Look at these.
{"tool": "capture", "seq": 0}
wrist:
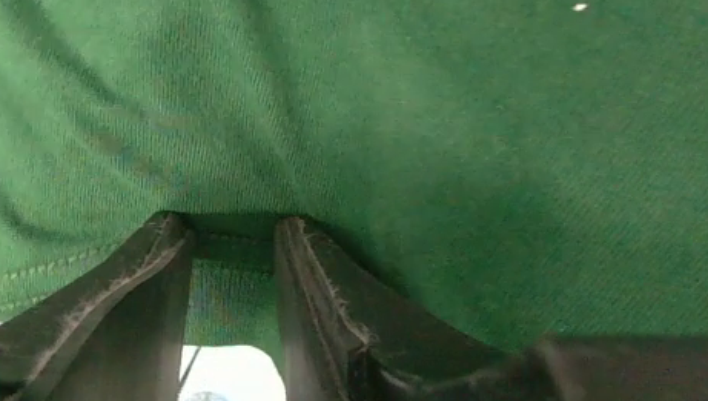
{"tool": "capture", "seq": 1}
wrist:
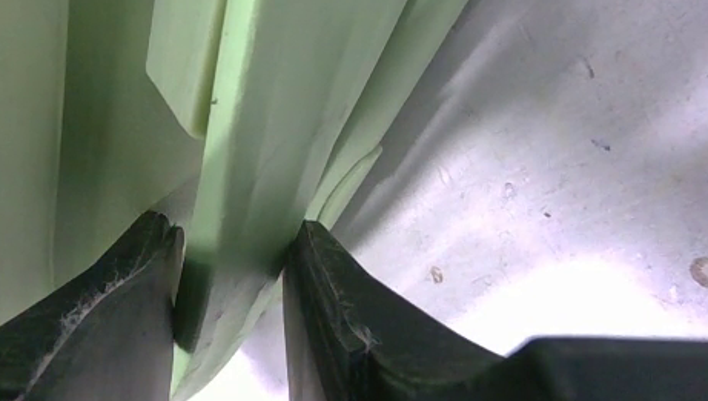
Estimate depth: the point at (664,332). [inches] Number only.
6.1
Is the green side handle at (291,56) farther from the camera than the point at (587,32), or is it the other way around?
point at (587,32)
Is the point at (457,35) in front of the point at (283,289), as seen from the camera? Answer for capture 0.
yep
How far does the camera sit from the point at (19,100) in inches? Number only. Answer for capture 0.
4.8
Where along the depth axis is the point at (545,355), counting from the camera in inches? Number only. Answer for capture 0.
1.4
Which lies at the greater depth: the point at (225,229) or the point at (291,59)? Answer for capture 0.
point at (225,229)
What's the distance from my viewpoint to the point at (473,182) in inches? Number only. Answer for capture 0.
4.3
